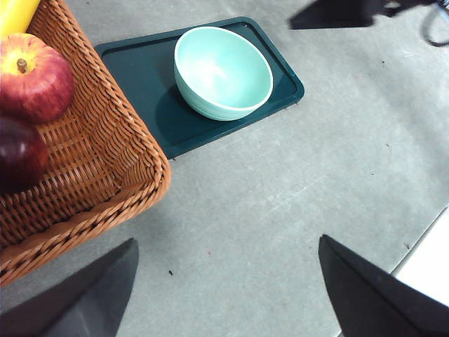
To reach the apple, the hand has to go left.
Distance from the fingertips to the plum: 20.1 cm.
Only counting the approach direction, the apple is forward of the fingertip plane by 16.4 cm.
